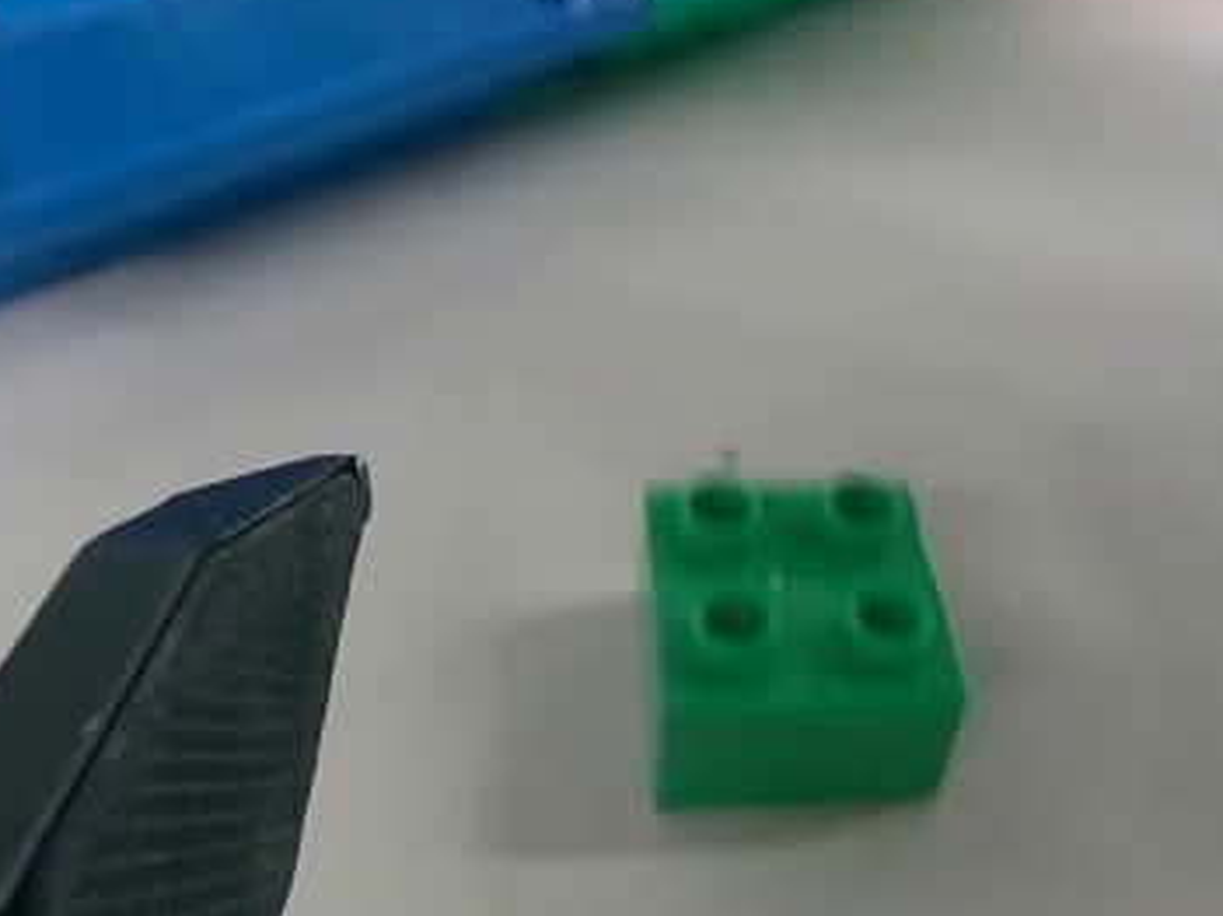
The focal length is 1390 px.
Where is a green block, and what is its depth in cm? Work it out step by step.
Position in the image: (801, 638)
Endpoints: (802, 484), (814, 806)
Size in pixels = sqrt((814 - 802)**2 + (806 - 484)**2) = 322 px
Real size ~ 3.5 cm
Distance from the camera = focal length * real size / size in pixels = 1390 * 3.5 / 322 = 15.1 cm
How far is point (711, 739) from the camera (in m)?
0.138
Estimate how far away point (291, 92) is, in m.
0.194
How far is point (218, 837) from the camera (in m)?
0.073
